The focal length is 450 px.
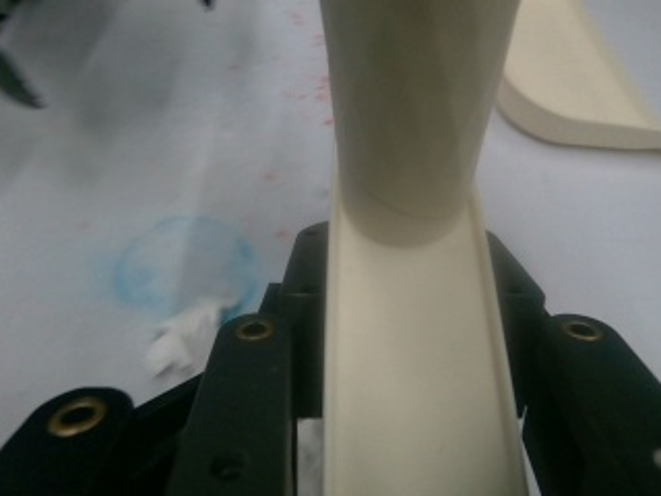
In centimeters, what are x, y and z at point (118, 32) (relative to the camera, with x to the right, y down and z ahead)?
(-10.6, -10.8, 23.0)

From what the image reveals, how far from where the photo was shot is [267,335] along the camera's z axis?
72mm

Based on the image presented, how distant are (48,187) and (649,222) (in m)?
0.258

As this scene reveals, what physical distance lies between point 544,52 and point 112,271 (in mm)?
270

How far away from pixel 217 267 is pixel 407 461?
4.47 inches

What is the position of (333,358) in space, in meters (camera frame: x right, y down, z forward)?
(0.001, 0.018, 0.074)

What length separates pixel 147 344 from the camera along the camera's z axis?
144 mm

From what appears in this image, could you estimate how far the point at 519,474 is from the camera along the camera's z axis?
61 mm

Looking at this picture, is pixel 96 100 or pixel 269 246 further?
pixel 96 100

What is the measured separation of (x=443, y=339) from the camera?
0.247ft

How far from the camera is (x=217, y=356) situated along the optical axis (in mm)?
68

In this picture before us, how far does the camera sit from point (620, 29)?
0.305 meters

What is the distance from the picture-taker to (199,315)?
0.146m

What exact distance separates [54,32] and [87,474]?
0.240 m

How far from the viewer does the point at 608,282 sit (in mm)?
180

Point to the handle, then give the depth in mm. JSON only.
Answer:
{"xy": [416, 342], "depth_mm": 75}

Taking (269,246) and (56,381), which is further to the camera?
(269,246)

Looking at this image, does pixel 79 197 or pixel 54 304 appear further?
pixel 79 197
